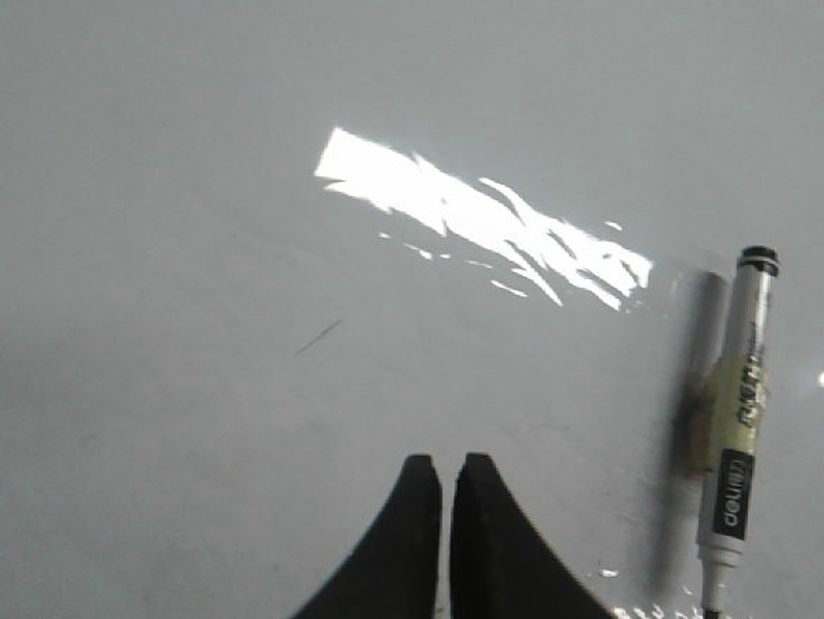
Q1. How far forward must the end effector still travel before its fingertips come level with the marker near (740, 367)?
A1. approximately 12.5 centimeters

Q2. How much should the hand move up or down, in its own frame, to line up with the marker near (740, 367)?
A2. 3.5 centimeters down

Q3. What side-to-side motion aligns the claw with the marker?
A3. 10.4 centimeters right

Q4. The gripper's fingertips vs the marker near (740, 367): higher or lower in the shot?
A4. lower

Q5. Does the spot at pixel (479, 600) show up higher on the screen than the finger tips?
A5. no

